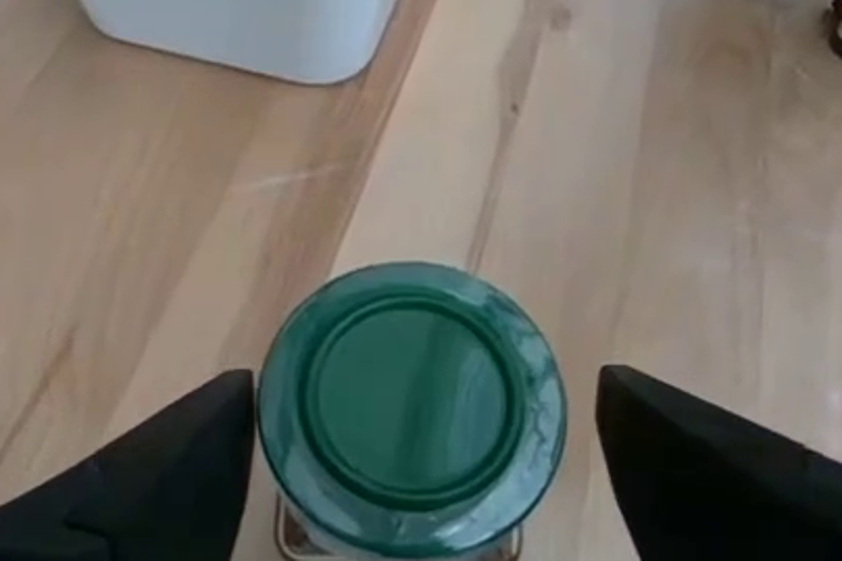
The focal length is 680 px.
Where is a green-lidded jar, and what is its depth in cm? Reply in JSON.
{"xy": [409, 382], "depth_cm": 9.3}
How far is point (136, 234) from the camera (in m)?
0.23
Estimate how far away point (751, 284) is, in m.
0.23
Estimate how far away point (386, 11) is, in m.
0.27
